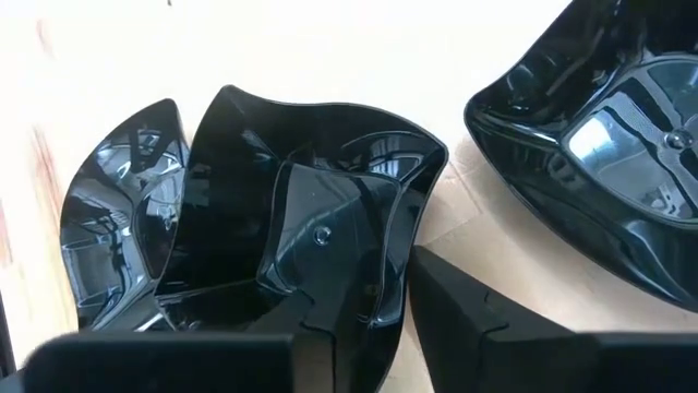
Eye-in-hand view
Depth to the spot at pixel [546, 165], please.
9.4 centimeters
Of the spot at pixel [478, 66] and the spot at pixel [49, 129], is the latter farther from the camera?
yes
What's the distance from my viewpoint to the spot at pixel [221, 142]?
12.9 centimeters
How far back from the lens is the spot at pixel [293, 43]?
16.0 centimeters
